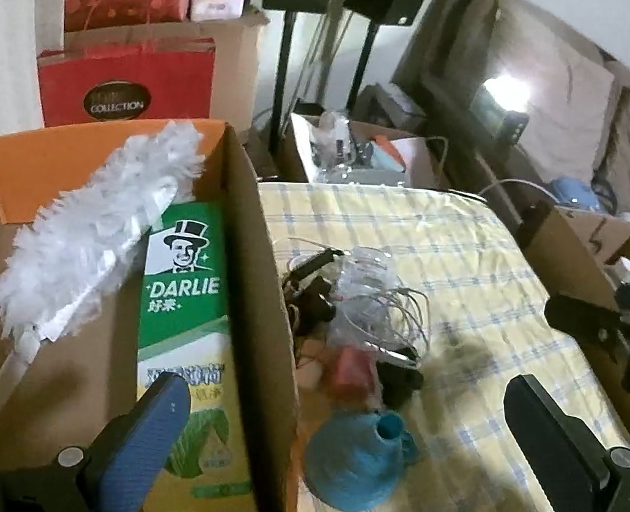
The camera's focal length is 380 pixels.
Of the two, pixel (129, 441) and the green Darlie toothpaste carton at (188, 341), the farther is the green Darlie toothpaste carton at (188, 341).
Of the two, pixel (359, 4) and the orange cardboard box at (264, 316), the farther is pixel (359, 4).
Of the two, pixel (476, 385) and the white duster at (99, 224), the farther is pixel (476, 385).
